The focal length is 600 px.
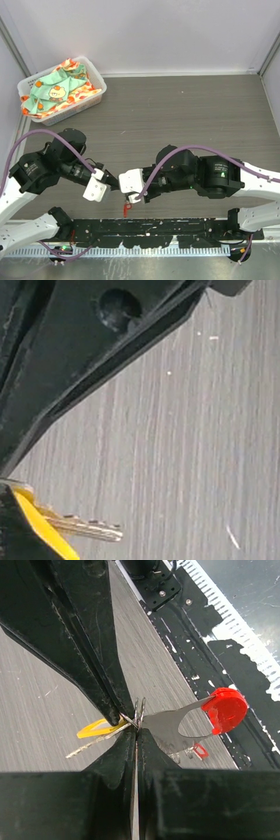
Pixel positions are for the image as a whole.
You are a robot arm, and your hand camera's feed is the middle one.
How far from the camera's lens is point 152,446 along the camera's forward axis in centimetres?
53.9

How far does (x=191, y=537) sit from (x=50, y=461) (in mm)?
152

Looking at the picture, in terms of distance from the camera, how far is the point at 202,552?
552 millimetres

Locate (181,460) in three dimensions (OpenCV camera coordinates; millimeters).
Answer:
(34, 36, 554)

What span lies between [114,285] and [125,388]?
1.418 ft

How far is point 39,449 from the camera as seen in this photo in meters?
0.47

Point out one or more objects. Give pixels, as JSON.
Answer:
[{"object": "yellow key", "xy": [55, 534]}]

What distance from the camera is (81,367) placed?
0.12 meters

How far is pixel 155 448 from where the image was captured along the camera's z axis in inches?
21.26

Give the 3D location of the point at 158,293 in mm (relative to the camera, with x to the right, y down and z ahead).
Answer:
(2, -20, 97)

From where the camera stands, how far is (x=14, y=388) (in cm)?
13.0

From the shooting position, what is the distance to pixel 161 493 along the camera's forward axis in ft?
1.76

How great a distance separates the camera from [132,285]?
0.322ft
